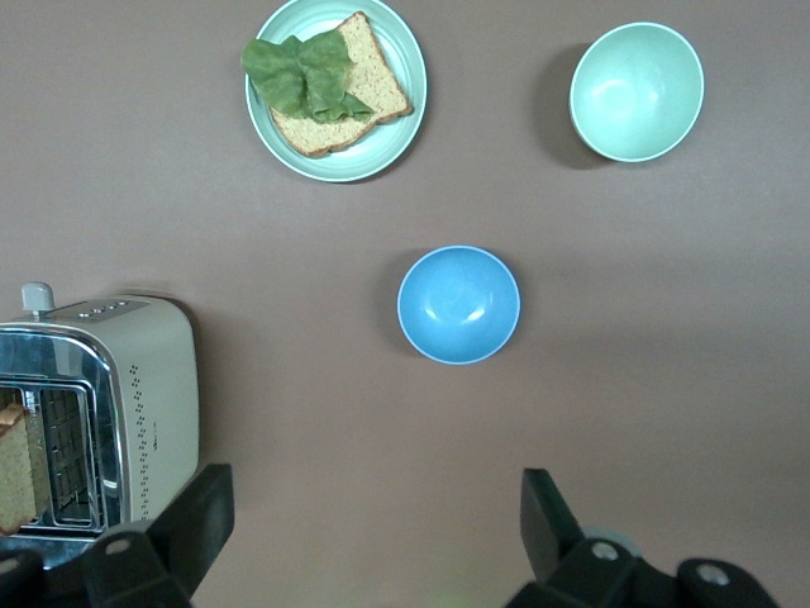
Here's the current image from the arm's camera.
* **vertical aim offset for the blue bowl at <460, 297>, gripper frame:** Up: 1.6 inches
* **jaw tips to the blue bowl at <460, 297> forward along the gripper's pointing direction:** 17.0 inches
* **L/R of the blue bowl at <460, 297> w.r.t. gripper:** Right
